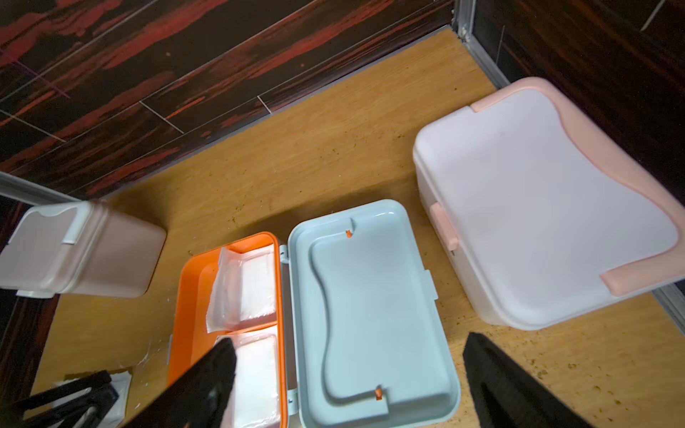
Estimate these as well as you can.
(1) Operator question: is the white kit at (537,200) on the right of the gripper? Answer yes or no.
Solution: Yes
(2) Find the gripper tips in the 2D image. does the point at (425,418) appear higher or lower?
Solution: In the 2D image, the point at (425,418) appears lower than the gripper tips.
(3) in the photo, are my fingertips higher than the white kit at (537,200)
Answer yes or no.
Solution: No.
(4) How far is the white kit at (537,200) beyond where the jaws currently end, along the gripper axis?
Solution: Around 0.128 m forward.
